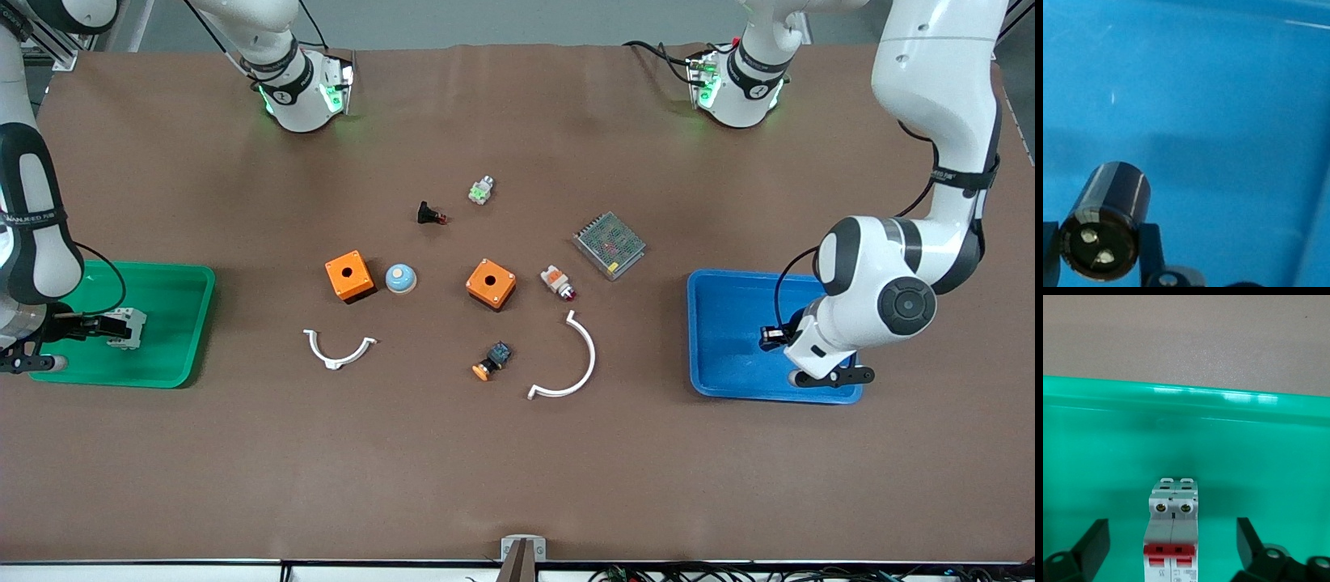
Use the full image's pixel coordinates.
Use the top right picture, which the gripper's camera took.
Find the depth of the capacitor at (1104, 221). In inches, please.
5.7 inches.
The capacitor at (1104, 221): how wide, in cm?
2.4 centimeters.
